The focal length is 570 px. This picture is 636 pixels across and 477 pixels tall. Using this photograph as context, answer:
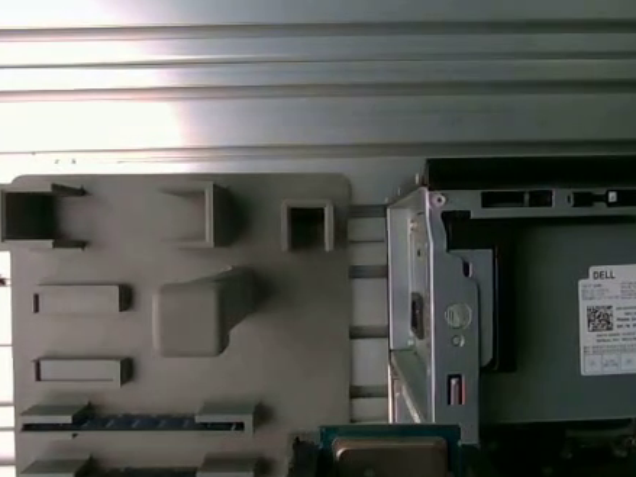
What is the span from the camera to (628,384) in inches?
8.45

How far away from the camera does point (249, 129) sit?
38.0cm

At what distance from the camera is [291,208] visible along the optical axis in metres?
0.335

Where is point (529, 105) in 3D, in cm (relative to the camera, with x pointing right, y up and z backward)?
(14.0, 8.8, -37.2)

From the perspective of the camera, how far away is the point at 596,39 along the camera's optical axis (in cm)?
37.0

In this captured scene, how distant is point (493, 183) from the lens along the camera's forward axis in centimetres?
20.7

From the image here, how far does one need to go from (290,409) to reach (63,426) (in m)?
0.139

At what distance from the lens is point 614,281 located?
0.704 ft

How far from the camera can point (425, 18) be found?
375mm

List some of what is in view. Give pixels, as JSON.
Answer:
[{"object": "open grey computer case", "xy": [419, 308]}]

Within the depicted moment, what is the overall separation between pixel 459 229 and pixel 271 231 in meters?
0.186

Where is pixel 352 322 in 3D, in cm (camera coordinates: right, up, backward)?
(2.3, -5.6, -37.7)

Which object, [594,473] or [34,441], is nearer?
[594,473]

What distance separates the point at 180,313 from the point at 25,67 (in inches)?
9.78

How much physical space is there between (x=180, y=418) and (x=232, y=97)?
209mm

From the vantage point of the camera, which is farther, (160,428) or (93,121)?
(93,121)

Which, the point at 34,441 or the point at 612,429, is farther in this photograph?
the point at 34,441

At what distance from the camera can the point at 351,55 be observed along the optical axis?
377 mm
